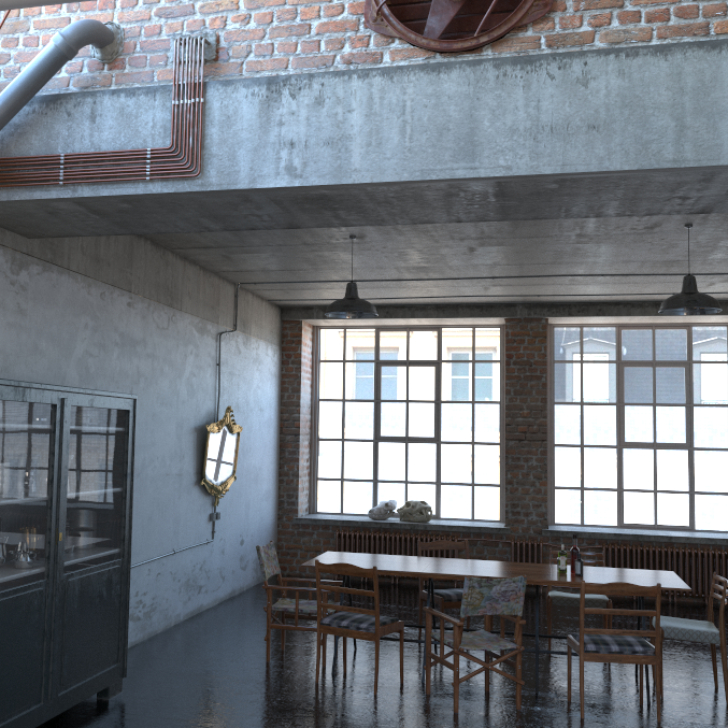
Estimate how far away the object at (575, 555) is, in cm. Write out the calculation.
Opposite edges: (575, 534), (577, 576)
Real size ~ 35.5 cm
Size in the image = sqrt((577 - 575)**2 + (576 - 534)**2) = 42 px
Focal length ~ 950 px
Distance from the camera = focal length * real size / size in the image = 950 * 35.5 / 42 = 803.0 cm
